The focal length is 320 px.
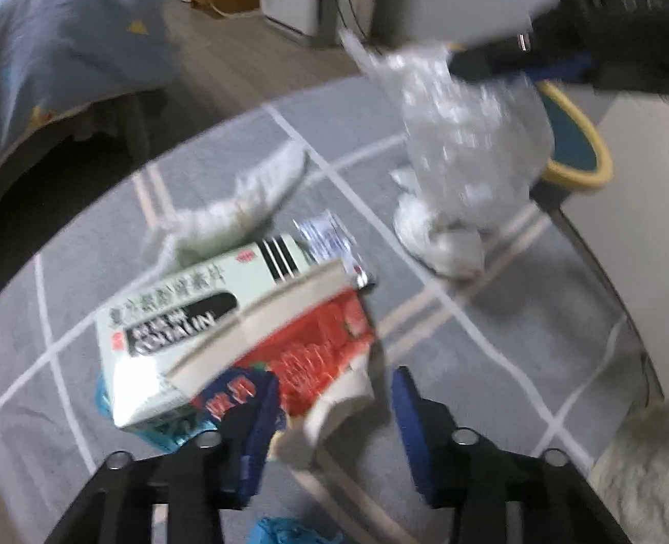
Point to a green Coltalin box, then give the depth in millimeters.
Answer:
[183, 316], 149 millimeters

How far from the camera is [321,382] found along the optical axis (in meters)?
0.137

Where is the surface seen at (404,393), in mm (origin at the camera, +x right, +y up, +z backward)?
(24, -42, -101)

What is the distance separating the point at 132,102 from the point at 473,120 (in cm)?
57.5

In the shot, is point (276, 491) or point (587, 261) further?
point (587, 261)

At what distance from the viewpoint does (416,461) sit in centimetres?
7.5

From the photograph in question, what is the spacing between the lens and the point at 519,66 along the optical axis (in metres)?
0.084

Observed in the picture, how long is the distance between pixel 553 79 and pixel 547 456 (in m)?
0.142

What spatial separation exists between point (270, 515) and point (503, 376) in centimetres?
15.7

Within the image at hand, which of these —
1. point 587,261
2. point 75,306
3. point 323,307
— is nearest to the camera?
point 323,307

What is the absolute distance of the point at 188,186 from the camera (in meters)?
0.218

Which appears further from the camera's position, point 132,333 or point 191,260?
point 191,260

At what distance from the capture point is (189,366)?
12.3cm

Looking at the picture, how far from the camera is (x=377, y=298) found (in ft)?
0.613

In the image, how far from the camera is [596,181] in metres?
0.214

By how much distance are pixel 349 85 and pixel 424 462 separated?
1.077ft

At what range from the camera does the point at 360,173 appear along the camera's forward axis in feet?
0.754

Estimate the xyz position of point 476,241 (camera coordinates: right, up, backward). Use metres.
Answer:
(0.094, 0.022, -0.194)
